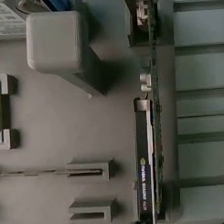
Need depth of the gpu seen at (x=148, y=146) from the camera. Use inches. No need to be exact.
10 inches
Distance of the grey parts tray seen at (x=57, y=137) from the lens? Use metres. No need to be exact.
0.33 metres
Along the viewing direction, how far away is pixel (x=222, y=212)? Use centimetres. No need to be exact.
31 centimetres
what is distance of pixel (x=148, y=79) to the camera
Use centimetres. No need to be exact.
25 centimetres
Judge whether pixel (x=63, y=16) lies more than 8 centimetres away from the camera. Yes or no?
yes
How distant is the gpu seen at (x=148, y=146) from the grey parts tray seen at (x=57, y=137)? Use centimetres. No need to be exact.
11 centimetres
